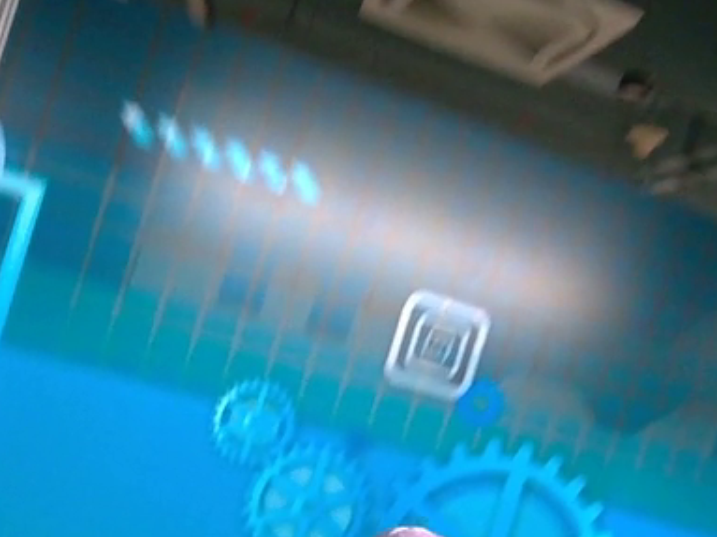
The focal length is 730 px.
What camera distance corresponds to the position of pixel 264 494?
0.701m

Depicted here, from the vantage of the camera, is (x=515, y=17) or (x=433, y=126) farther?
(x=515, y=17)

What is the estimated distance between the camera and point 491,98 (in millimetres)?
3509

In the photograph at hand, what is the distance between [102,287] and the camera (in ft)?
2.239

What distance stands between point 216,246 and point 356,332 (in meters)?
0.157

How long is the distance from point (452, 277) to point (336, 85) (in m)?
0.218

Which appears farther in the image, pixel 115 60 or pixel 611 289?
pixel 611 289

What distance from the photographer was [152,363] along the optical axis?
0.688 m

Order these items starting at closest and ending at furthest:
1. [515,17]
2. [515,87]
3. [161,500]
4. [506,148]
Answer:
[161,500]
[506,148]
[515,17]
[515,87]

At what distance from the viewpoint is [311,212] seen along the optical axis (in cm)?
71.3

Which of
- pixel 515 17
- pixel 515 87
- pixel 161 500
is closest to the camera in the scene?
pixel 161 500

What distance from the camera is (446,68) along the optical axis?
11.414ft

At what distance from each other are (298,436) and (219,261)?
0.186m

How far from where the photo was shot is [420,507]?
724mm

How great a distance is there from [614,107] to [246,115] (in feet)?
10.739

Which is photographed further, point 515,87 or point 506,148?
point 515,87

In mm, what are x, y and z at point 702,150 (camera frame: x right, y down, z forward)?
(1837, -629, 3845)

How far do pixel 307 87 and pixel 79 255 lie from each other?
0.263m

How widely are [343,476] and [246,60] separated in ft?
1.342

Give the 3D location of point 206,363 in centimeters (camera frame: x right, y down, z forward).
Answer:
(-14.3, 9.1, 69.6)

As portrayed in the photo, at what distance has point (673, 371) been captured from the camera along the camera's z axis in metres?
0.768

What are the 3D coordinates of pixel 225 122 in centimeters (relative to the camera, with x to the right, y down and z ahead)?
(-12.3, -13.5, 70.2)

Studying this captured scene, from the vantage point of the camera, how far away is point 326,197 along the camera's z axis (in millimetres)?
716
